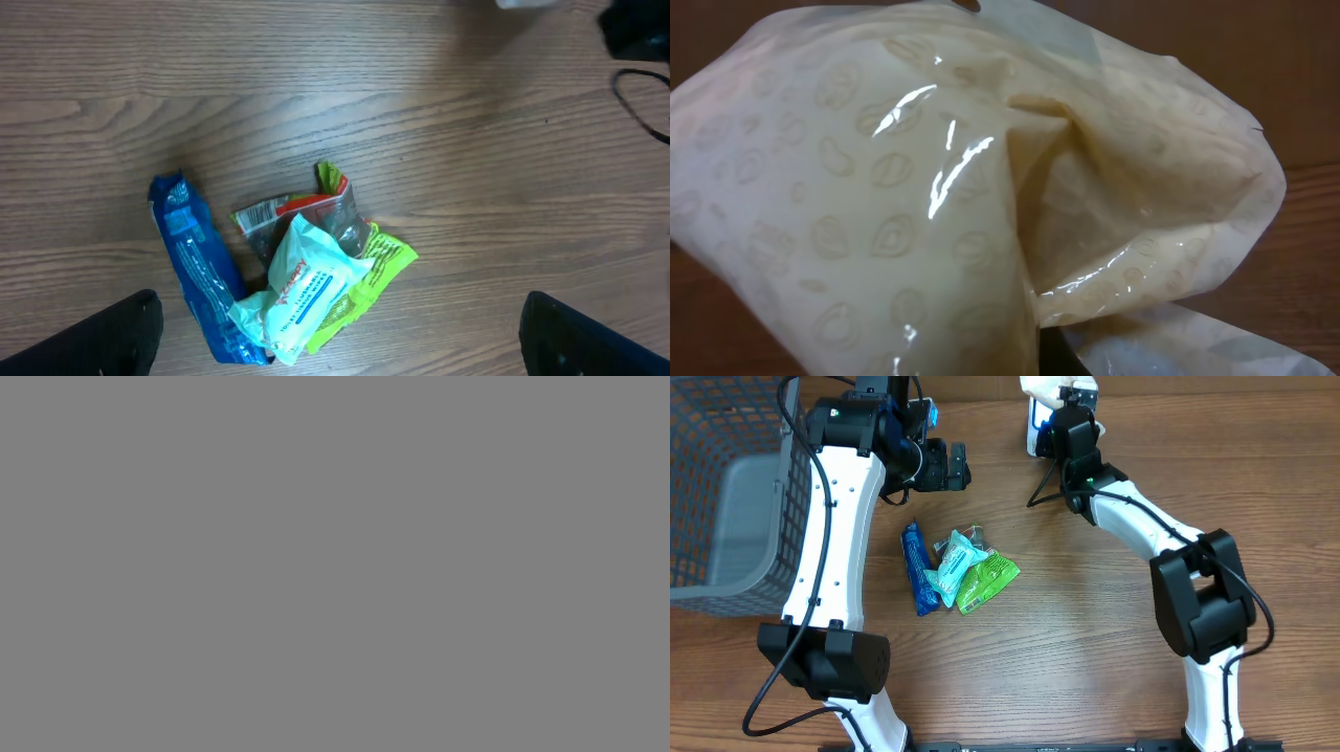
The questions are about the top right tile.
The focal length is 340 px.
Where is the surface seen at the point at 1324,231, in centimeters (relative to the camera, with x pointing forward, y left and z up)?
(23.0, -22.1, -3.1)

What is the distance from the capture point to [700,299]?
0.319 m

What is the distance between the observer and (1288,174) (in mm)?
263

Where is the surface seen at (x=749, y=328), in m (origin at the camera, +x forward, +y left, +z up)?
(0.287, 0.215, -0.122)

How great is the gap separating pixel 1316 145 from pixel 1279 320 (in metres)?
0.151

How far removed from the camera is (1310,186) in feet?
0.830

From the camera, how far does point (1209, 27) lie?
0.820 feet

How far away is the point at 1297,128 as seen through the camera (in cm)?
26.3

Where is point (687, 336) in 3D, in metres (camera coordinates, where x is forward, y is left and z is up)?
(0.296, 0.276, -0.132)

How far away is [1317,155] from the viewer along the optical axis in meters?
0.265

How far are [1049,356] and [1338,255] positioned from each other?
26.4cm

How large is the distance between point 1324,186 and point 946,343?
1.046 feet

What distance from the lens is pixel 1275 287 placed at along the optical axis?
8.43 inches

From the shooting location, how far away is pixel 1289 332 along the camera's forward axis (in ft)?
0.648

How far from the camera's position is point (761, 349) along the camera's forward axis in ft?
0.890
